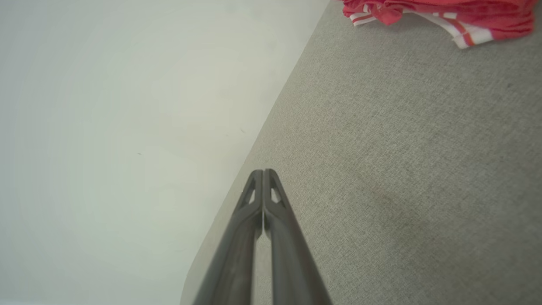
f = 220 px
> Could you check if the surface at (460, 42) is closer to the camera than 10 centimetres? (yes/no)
no
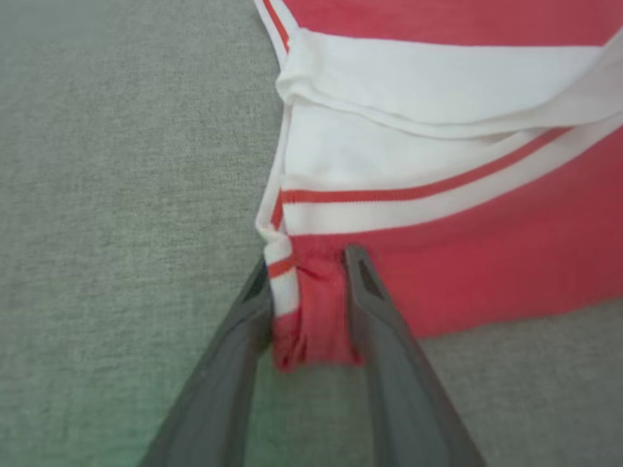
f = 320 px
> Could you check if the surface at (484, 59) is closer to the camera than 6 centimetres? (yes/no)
no
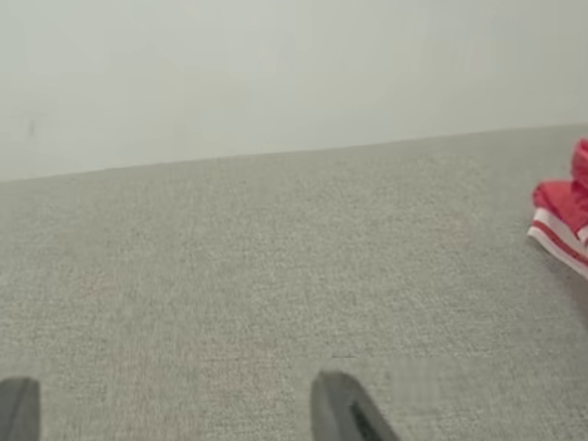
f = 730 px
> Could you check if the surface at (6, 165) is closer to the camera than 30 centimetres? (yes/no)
no
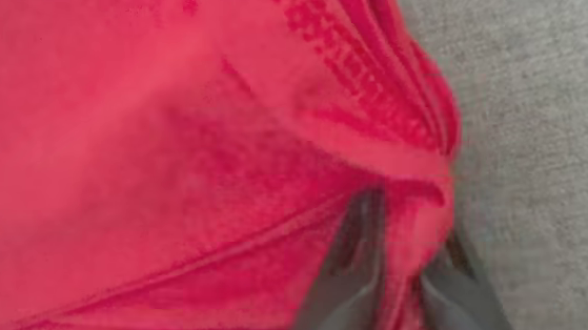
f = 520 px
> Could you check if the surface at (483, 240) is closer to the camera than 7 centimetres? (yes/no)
no
